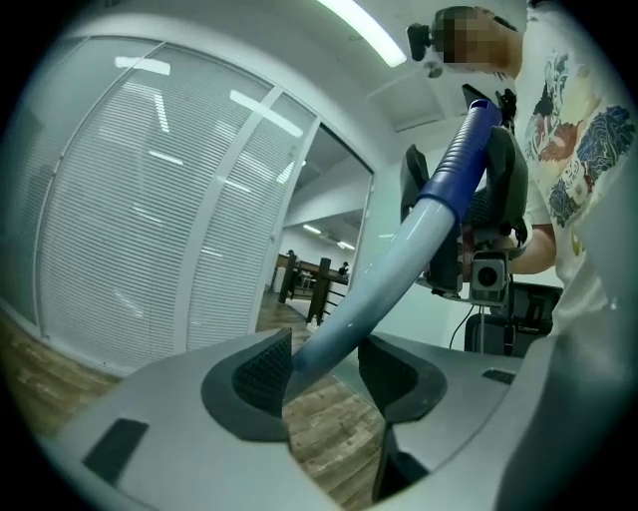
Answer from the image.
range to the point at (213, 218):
0.82 m
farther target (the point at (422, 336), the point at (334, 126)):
the point at (334, 126)
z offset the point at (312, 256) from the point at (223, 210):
4.75 m
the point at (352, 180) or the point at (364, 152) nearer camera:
the point at (364, 152)
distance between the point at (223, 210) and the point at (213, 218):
0.08 m
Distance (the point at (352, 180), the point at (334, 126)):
1.67 m
